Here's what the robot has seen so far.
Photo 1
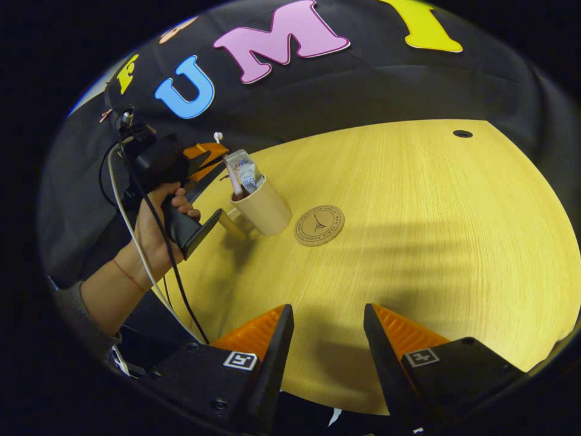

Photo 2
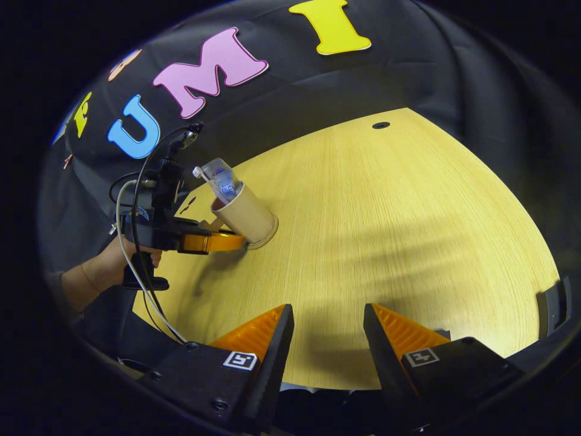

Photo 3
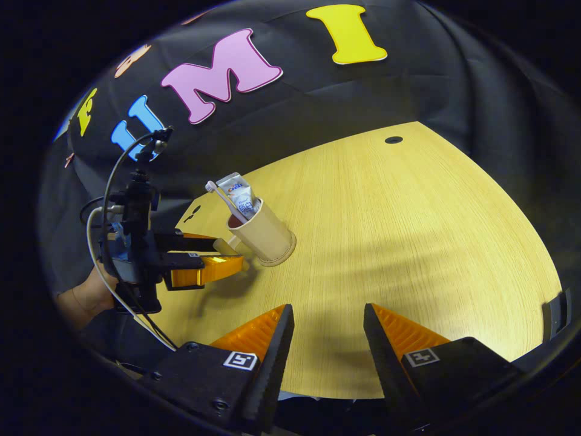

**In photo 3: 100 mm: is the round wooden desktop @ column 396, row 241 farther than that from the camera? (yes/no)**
Yes

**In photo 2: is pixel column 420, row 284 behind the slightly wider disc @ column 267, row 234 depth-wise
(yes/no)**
No

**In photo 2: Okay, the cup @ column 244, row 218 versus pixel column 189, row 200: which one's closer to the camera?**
The cup @ column 244, row 218

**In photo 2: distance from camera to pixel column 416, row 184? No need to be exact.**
247 mm

